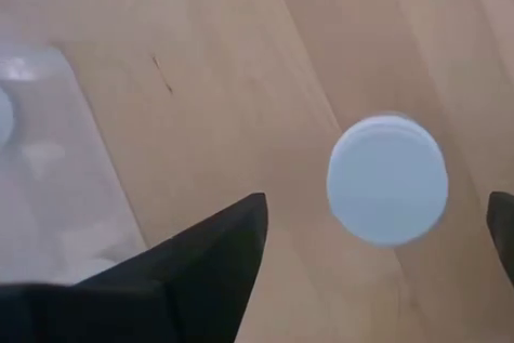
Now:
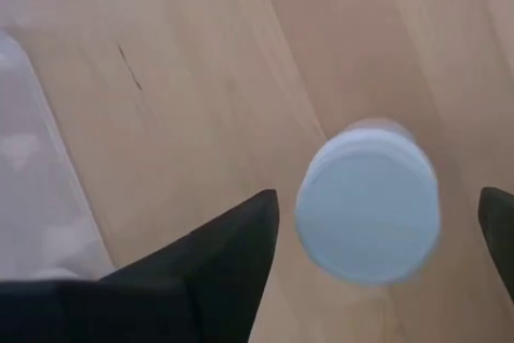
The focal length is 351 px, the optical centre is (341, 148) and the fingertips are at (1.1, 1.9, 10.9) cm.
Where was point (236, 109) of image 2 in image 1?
[258, 107]
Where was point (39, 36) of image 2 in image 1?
[81, 49]
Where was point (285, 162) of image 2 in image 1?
[304, 154]
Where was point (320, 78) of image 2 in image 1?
[334, 77]
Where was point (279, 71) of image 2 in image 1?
[297, 71]
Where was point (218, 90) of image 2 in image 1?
[241, 89]
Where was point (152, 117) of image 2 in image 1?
[182, 116]
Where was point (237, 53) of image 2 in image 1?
[258, 56]
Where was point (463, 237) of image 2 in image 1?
[471, 218]
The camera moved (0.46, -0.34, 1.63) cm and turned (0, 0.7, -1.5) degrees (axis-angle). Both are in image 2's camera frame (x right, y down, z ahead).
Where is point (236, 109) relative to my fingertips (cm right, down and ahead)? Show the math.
Same point in image 1: (258, 107)
Lens distortion: small
With the camera's turn undone = (258, 107) rotated by (0, -0.7, 1.5) degrees = (255, 105)
Disparity in x = 255 - 236 = 19 px
Pixels from centre = 255 - 341 = -86 px
Depth = (focal length * move right - pixels from centre * move ahead) / disparity = (351 * 0.46 - (-86) * 1.63) / 19 = (161.46 - (-140.18)) / 19 = 301.64 / 19 = 15.9 cm
Right of the camera = (x - centre x) * depth / focal length = (236 - 341) * 15.9 / 351 = -4.8 cm
Down from the camera = (y - centre y) * depth / focal length = (109 - 148) * 15.9 / 351 = -1.8 cm
Offset = (right, down, depth) - fingertips = (-4.8, -1.8, 15.9) - (1.1, 1.9, 10.9) = (-5.9, -3.7, 5.0) cm
Is that point where the fingertips would close? no
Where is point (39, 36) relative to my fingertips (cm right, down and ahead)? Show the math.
Same point in image 1: (81, 49)
Lens distortion: small
With the camera's turn undone = (81, 49) rotated by (0, -0.7, 1.5) degrees = (77, 41)
Disparity in x = 77 - 39 = 38 px
Pixels from centre = 77 - 341 = -264 px
Depth = (focal length * move right - pixels from centre * move ahead) / disparity = (351 * 0.46 - (-264) * 1.63) / 38 = (161.46 - (-430.32)) / 38 = 591.78 / 38 = 15.6 cm
Right of the camera ≈ -13.6 cm
Down from the camera ≈ -5.1 cm
Offset = (right, down, depth) - fingertips = (-13.6, -5.1, 15.6) - (1.1, 1.9, 10.9) = (-14.7, -7.0, 4.7) cm
Is that point where the fingertips would close? no
